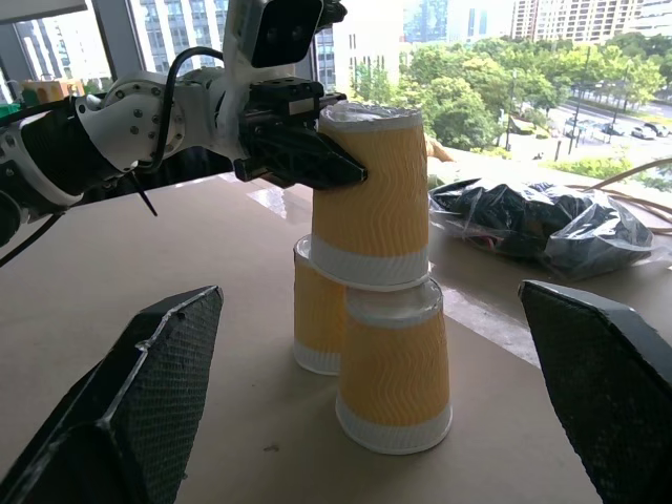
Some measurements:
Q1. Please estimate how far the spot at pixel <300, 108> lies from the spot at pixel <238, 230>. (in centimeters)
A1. It comes to 30.2 centimeters.

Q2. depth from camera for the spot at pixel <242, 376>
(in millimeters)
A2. It's 296 millimeters away.

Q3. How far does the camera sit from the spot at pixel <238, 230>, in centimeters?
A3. Maybe 53.4 centimeters.

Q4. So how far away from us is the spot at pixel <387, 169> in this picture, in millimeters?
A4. The spot at pixel <387, 169> sits about 196 millimeters away.

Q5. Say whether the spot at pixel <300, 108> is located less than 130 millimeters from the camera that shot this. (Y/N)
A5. N

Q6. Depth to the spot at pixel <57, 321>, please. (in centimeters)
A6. Around 37.5 centimeters.

